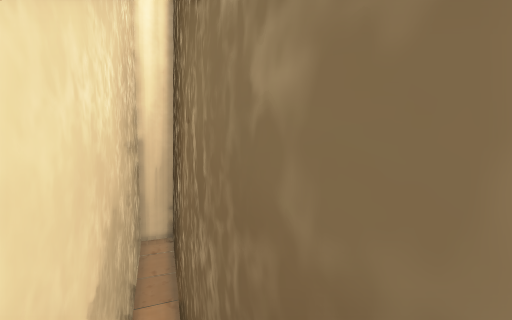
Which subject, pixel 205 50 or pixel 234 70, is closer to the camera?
pixel 234 70

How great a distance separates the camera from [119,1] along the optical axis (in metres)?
0.574

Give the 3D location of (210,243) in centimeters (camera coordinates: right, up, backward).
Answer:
(-5.4, -9.8, -28.2)

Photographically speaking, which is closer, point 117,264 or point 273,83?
point 273,83

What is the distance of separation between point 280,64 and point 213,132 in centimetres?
15.7

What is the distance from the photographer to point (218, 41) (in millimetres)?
234

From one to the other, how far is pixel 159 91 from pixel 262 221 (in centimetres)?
99.1

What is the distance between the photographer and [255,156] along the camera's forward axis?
146 mm

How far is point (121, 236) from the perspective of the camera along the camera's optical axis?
56.3cm

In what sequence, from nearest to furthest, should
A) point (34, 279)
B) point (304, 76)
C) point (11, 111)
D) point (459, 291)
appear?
point (459, 291), point (304, 76), point (11, 111), point (34, 279)

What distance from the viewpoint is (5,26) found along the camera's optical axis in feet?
0.475

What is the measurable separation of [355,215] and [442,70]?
0.140ft

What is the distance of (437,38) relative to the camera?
0.165ft

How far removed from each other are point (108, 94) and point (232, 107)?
35.9 centimetres

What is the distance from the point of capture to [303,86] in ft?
0.318

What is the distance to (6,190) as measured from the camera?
144mm

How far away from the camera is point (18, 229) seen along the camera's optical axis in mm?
156

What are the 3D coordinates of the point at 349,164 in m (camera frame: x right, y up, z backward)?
(0.029, -0.001, -0.074)

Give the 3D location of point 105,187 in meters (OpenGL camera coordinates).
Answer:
(-0.254, -0.046, -0.404)

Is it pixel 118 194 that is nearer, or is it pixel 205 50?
pixel 205 50

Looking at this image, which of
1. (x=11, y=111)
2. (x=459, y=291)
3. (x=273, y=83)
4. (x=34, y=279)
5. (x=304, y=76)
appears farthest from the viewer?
(x=34, y=279)

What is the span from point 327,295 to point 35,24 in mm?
261

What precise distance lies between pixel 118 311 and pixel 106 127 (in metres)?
0.393
